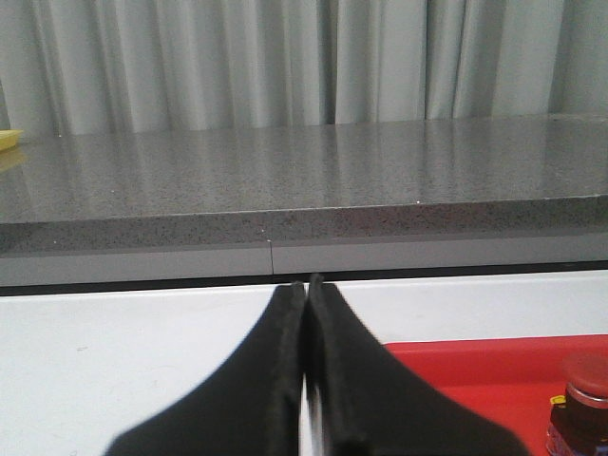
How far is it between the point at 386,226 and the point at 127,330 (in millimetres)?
307

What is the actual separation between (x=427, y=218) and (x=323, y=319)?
467 mm

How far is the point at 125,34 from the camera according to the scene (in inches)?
41.89

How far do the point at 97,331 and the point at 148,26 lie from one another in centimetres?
81.6

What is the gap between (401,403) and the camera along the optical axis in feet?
0.22

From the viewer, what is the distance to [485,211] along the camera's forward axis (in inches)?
21.20

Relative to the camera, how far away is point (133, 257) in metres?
0.57

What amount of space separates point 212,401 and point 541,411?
14.61 inches

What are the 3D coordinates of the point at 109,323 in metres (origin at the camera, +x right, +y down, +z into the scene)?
(-0.212, 0.127, 0.510)

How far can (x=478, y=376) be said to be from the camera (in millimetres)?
386

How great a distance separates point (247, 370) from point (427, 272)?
1.739 feet

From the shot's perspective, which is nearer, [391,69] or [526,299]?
[526,299]

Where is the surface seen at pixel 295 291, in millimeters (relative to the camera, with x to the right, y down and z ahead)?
(-2, 21, 114)

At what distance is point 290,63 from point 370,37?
194 mm

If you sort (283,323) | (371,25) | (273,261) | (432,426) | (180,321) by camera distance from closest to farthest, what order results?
(432,426) < (283,323) < (180,321) < (273,261) < (371,25)

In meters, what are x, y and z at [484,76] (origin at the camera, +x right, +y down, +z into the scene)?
(0.428, -0.310, 1.115)

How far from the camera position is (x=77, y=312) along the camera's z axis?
537 mm

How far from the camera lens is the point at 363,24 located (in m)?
1.06

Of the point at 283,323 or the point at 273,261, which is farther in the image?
the point at 273,261

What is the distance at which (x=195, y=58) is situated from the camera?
107.4cm

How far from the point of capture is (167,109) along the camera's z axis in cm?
115.8

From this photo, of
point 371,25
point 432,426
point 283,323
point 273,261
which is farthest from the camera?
point 371,25

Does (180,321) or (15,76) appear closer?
(180,321)
